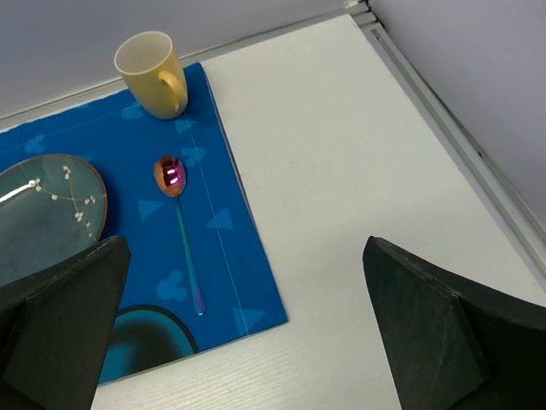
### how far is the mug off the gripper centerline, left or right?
11.5 centimetres left.

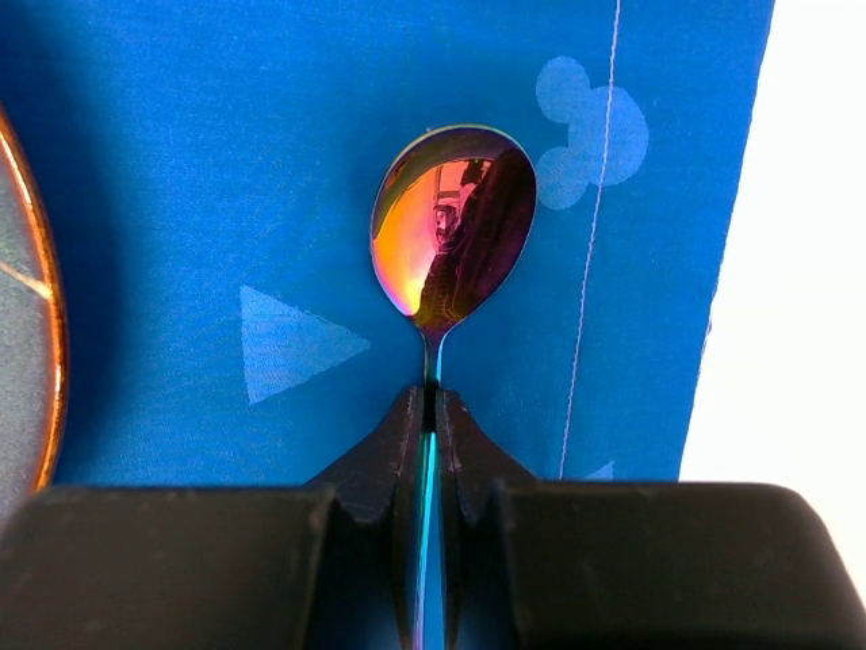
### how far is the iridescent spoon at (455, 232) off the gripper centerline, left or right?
0.6 centimetres right.

